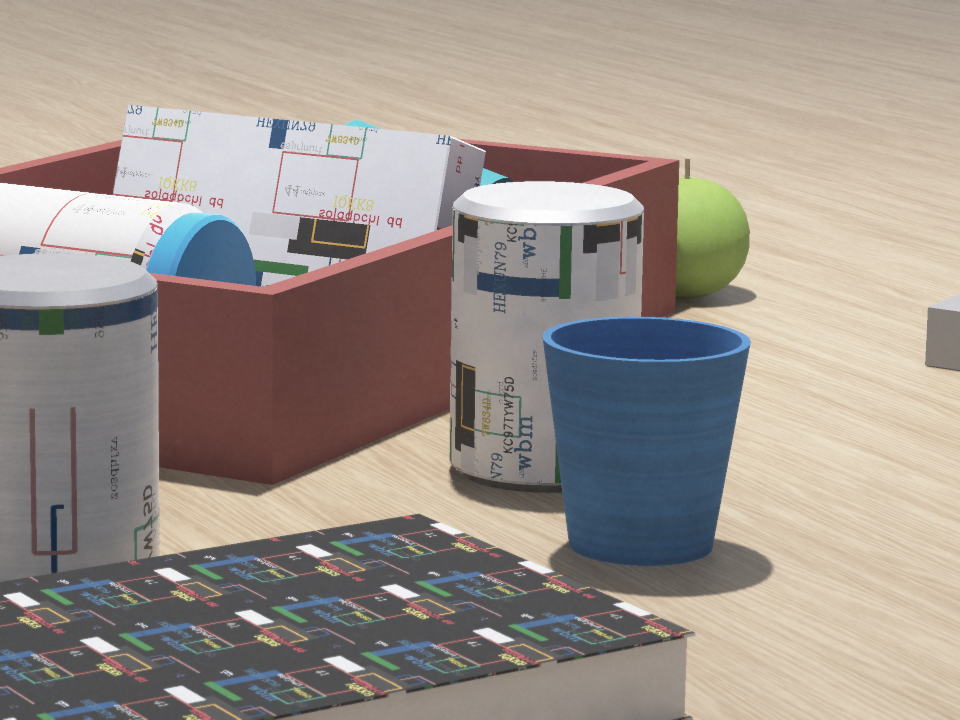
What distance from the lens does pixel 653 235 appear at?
1.514m

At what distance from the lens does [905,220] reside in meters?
1.803

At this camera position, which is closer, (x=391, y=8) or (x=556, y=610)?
(x=556, y=610)

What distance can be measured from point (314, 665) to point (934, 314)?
0.582 meters

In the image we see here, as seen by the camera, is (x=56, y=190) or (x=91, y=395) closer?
(x=91, y=395)

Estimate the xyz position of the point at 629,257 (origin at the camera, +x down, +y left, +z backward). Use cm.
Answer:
(-3.9, -5.7, -120.6)

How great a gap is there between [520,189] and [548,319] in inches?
2.59

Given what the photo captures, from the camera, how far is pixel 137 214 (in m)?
1.342

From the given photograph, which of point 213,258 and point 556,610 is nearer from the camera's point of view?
point 556,610

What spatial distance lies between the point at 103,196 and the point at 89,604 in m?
0.423

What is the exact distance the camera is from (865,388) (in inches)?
54.84

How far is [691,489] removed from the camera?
1.114 meters

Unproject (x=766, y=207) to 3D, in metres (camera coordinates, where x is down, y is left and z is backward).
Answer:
(-0.089, -0.167, -1.837)

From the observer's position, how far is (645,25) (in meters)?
2.702

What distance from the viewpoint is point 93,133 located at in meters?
2.069

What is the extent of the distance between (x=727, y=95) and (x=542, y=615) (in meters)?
1.359

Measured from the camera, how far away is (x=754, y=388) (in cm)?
139.0

